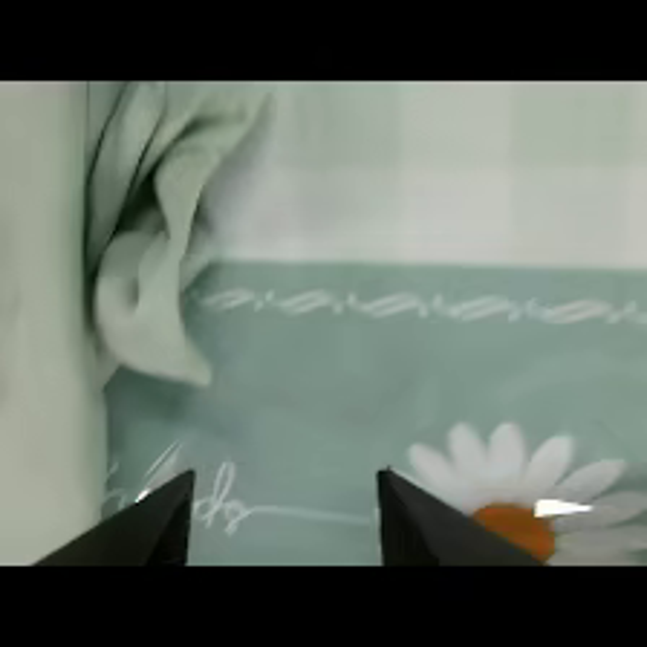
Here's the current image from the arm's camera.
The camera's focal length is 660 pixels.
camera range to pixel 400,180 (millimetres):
258
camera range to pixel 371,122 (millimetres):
253
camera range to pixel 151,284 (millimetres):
302
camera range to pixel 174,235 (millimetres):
291
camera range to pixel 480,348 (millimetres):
273
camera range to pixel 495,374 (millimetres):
276
